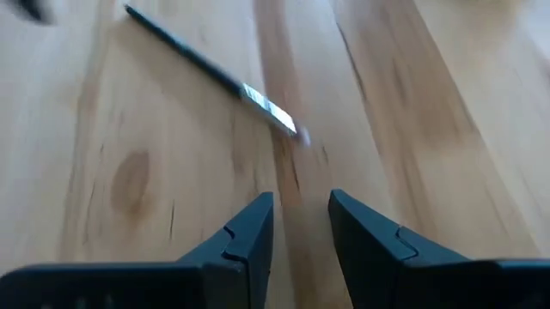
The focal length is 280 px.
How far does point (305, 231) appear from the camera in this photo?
108 millimetres

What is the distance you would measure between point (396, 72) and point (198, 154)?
0.10 meters

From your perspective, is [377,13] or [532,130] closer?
[532,130]

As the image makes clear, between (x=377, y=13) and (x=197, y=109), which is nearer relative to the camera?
(x=197, y=109)

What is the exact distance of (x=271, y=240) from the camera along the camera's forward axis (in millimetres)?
93

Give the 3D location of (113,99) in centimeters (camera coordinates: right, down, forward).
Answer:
(-7.6, -2.6, 12.7)

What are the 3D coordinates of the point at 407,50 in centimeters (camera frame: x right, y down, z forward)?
(6.5, -5.4, 14.1)

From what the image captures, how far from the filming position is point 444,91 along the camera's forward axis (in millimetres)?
131

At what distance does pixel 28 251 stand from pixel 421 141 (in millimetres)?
161

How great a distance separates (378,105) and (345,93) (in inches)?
0.63

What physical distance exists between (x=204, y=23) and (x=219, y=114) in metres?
0.06

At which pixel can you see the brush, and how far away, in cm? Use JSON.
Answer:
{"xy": [215, 73], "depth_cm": 13.0}

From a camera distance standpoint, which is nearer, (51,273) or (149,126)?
(51,273)

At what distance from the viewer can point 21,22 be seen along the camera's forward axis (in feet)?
0.46

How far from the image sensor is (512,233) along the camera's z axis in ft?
0.35

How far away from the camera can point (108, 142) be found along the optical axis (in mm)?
119

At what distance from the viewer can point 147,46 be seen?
13.8cm

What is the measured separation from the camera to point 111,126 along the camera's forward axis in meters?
0.12
